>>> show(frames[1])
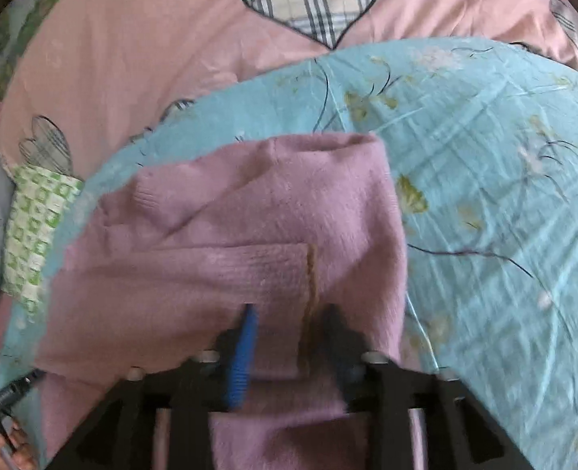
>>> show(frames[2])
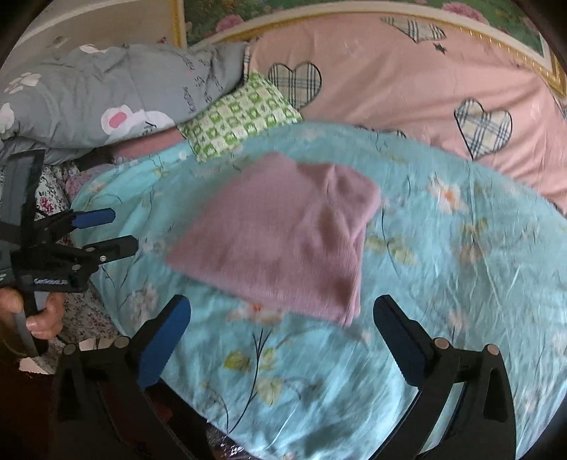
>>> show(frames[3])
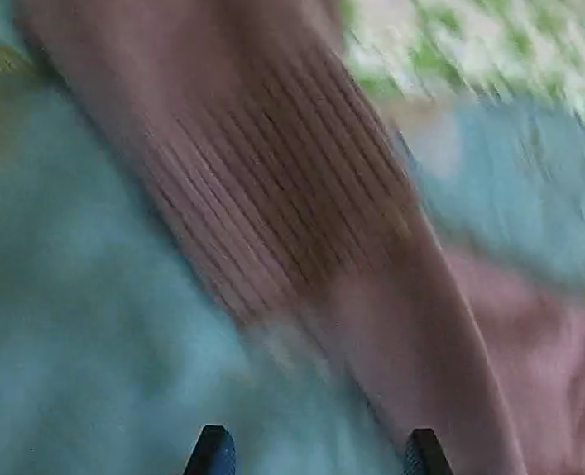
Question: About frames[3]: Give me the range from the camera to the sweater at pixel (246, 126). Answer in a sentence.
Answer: Seen from the camera, the sweater at pixel (246, 126) lies at a depth of 146 millimeters.

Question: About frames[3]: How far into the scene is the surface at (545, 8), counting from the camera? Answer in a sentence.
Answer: The surface at (545, 8) lies at roughly 286 millimeters from the camera.

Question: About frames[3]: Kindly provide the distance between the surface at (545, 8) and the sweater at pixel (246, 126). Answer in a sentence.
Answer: As the crow flies, the surface at (545, 8) to the sweater at pixel (246, 126) is 259 millimeters.

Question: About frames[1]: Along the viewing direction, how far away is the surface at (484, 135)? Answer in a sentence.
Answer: The camera sees the surface at (484, 135) at a depth of 136 millimeters.

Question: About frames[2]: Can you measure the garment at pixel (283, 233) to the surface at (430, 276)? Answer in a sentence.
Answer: Going straight from the garment at pixel (283, 233) to the surface at (430, 276) covers 208 millimeters.

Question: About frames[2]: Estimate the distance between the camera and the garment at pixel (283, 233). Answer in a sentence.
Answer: The z-distance from the camera to the garment at pixel (283, 233) is 241 millimeters.

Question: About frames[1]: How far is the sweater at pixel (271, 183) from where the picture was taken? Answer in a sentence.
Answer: By my estimate, the sweater at pixel (271, 183) is 154 millimeters from the camera.

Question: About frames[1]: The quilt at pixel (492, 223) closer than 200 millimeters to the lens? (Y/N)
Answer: Y

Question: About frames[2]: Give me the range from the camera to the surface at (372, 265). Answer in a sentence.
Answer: The camera sees the surface at (372, 265) at a depth of 262 millimeters.

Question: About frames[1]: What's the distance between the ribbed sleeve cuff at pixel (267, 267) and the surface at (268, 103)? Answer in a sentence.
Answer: The ribbed sleeve cuff at pixel (267, 267) and the surface at (268, 103) sit about 199 millimeters from each other.

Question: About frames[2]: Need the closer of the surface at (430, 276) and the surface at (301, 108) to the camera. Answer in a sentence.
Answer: Of the surface at (430, 276) and the surface at (301, 108), nearest the camera position is the surface at (430, 276).

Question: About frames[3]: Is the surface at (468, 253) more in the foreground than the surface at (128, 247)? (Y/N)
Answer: N

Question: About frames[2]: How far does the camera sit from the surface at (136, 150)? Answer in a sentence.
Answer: Measured from the camera, the surface at (136, 150) is 533 millimeters away.

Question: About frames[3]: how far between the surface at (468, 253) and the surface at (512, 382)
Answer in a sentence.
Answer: The segment joining the surface at (468, 253) and the surface at (512, 382) has a length of 70 millimeters.

